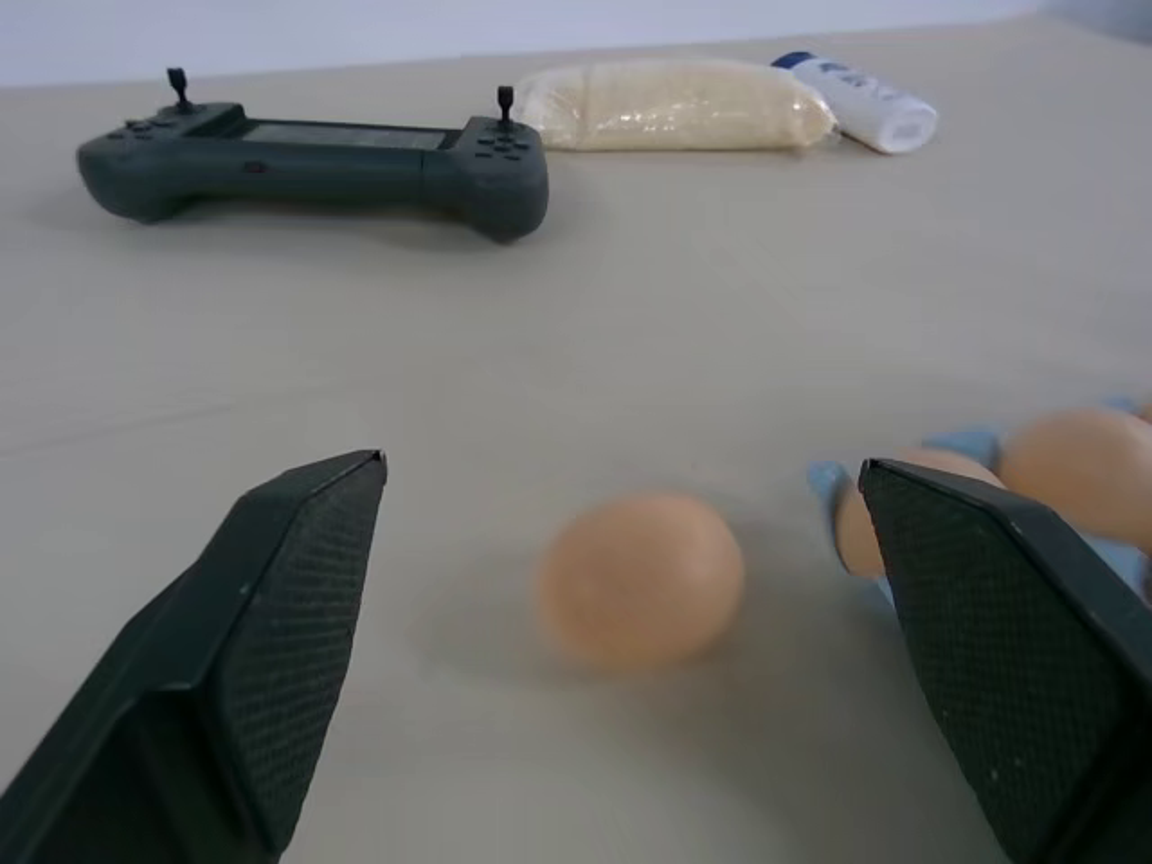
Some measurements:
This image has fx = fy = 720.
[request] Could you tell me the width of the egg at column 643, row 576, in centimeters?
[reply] approximately 4.9 cm
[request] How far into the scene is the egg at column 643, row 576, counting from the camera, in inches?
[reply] approximately 6.2 in
